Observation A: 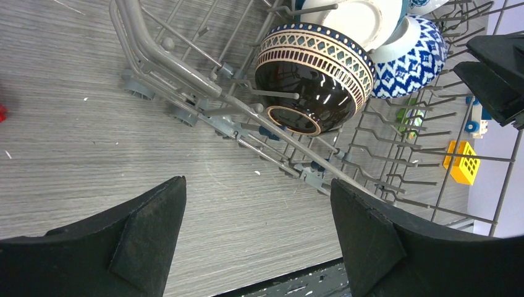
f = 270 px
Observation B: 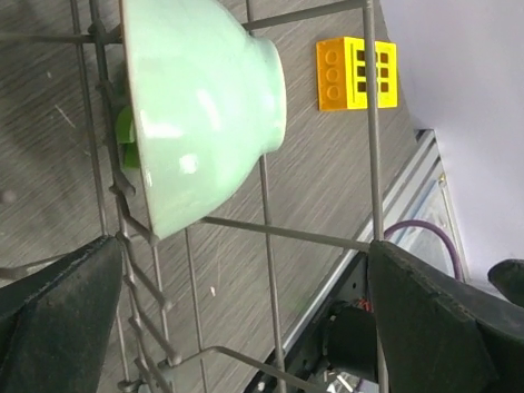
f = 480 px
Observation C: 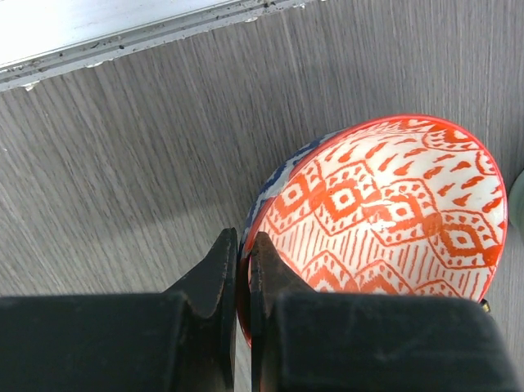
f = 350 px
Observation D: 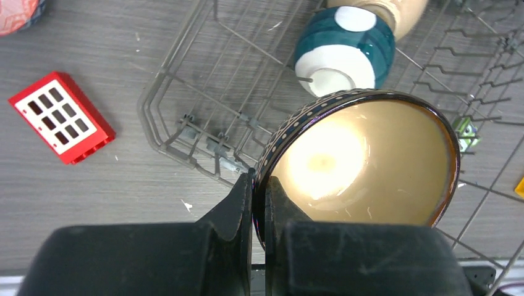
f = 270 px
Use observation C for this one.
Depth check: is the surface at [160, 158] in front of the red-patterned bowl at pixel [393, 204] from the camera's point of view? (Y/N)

Y.

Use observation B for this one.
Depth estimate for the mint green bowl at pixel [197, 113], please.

The mint green bowl at pixel [197, 113] sits about 6.6 in away.

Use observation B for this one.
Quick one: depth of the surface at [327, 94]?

About 17.6 in.

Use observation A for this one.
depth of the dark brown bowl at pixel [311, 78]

Somewhere near 8.0 in.

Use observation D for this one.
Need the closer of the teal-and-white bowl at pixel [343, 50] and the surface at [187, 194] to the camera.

The nearer one is the teal-and-white bowl at pixel [343, 50].

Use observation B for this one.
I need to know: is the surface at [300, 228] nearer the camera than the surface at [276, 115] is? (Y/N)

N.

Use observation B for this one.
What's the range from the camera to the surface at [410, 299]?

Roughly 4.2 in.

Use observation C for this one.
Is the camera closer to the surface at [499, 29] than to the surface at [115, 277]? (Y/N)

N.

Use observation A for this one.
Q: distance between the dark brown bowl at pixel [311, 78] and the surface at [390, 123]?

Straight line: 12.4 in.

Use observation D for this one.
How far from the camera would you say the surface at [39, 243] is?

That's 14.7 in.

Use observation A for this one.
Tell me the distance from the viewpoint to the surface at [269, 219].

Roughly 13.7 in.

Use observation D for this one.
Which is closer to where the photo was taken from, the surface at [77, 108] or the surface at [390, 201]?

That would be the surface at [390, 201].

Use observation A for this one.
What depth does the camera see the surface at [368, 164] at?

About 17.7 in.

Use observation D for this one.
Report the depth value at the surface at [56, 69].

It's roughly 13.3 in from the lens.

